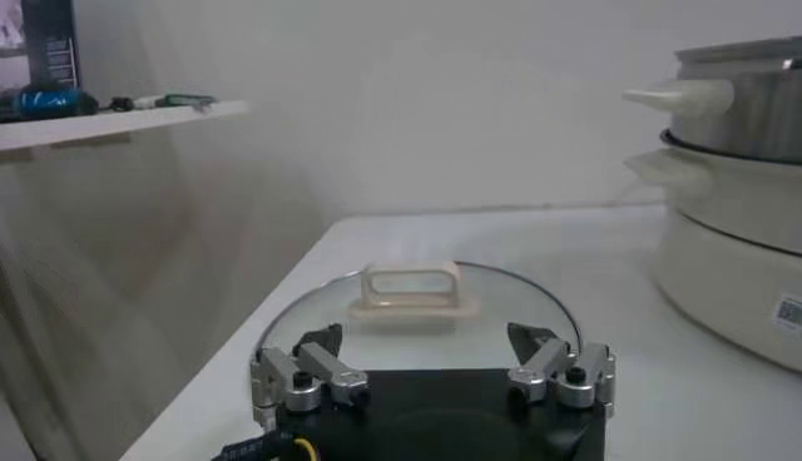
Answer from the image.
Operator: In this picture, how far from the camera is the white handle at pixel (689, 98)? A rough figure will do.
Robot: 0.29 meters
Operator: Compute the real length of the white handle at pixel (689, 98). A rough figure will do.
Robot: 0.08 meters
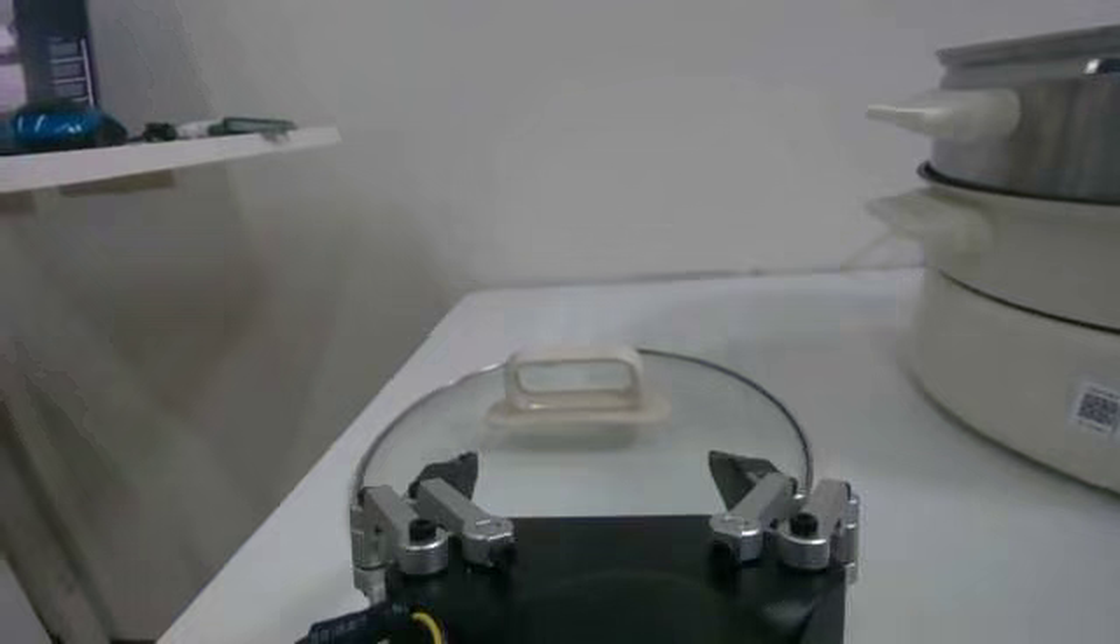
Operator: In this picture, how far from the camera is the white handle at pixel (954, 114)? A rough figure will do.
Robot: 0.29 meters
